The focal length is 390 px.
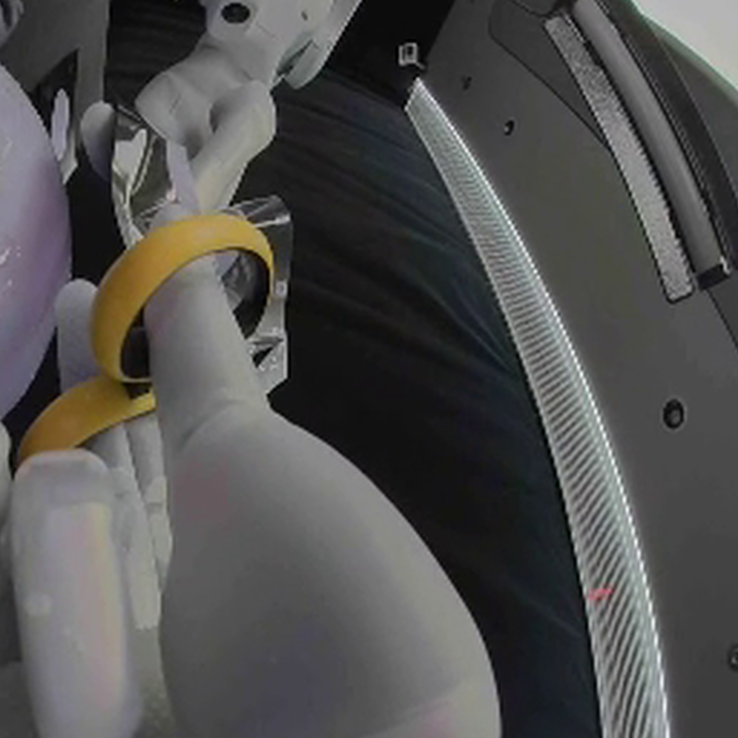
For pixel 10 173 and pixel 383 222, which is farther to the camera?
pixel 383 222

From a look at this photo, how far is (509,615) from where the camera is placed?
98.6cm

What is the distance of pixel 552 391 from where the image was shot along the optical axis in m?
1.518

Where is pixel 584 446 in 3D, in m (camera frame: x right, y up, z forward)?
(0.809, -0.199, 1.367)

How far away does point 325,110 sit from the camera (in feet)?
6.538

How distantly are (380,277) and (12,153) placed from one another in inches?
51.44

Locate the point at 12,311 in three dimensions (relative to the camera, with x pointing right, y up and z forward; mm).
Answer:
(-139, 24, 110)

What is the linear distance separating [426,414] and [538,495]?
51.4cm

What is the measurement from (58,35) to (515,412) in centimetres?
154.4

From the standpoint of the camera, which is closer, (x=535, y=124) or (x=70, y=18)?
(x=70, y=18)

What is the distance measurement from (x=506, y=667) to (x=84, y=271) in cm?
132.6

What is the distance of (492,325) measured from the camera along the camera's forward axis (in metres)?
1.683

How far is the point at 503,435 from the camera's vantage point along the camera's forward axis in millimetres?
1358

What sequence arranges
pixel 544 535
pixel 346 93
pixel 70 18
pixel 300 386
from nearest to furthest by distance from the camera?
pixel 70 18 → pixel 300 386 → pixel 544 535 → pixel 346 93

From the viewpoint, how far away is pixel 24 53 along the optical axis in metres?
0.253

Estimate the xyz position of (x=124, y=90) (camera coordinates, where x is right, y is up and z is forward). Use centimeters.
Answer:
(-88.9, 95.1, 121.2)

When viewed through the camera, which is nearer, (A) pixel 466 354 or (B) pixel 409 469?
(B) pixel 409 469

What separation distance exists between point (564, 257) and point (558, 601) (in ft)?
3.463

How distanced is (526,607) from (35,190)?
4.142 feet

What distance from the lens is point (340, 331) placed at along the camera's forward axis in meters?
1.124

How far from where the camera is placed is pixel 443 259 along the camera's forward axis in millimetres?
1730

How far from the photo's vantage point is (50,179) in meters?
0.131

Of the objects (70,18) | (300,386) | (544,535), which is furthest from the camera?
(544,535)
